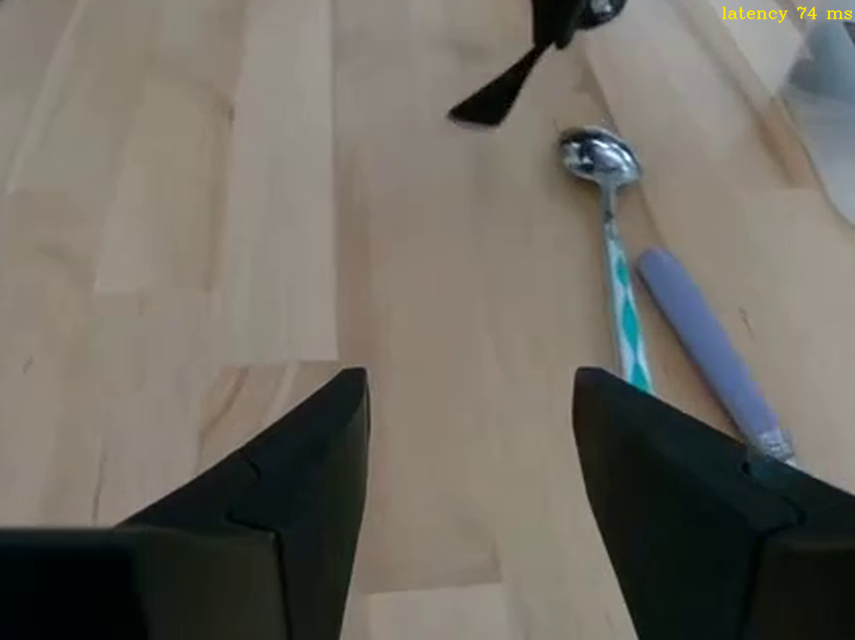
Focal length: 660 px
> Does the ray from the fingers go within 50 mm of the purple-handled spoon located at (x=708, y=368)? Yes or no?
no
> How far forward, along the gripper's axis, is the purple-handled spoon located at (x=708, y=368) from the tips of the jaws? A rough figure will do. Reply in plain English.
The remaining forward travel before the fingers are even with the purple-handled spoon located at (x=708, y=368) is 116 mm.
